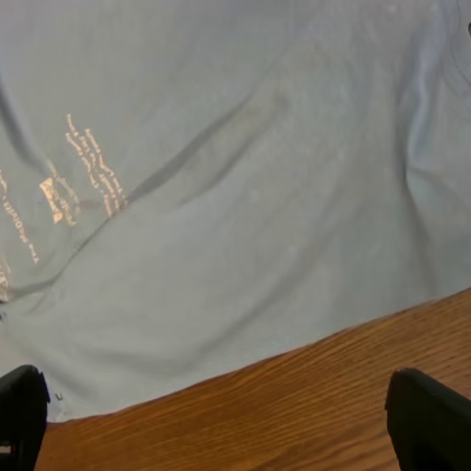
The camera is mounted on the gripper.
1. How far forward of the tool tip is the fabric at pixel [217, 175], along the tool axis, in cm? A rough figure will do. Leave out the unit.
19
